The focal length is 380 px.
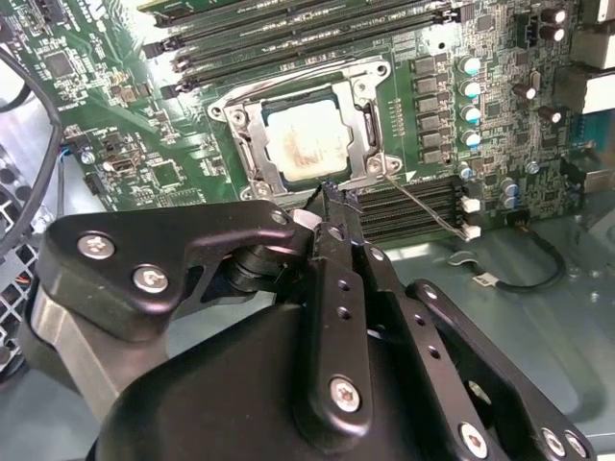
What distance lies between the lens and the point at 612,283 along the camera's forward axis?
0.608ft

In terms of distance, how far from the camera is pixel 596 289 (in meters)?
0.195

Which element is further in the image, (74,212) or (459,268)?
(74,212)

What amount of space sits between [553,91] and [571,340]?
131 mm

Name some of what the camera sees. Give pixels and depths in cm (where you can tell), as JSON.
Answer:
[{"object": "thin wire lever", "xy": [436, 218]}, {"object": "cpu", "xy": [305, 144], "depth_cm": 21.7}, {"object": "board", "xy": [125, 154], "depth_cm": 22.9}, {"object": "cover", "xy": [241, 133], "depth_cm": 21.8}]

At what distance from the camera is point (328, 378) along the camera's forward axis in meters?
0.064

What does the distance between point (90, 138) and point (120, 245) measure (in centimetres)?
18.8

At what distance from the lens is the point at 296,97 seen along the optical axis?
0.206 metres

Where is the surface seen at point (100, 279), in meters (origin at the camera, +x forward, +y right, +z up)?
(0.064, -0.035, -0.009)

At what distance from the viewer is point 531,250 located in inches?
9.11

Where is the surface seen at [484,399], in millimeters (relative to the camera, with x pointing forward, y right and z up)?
(93, 44, -42)

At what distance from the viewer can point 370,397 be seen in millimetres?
65

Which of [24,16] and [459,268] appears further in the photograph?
[459,268]

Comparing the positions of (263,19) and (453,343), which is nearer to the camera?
(453,343)

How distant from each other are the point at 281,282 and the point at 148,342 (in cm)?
4.8

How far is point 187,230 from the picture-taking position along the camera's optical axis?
8.6 centimetres

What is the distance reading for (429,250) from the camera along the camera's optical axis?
26.1 cm
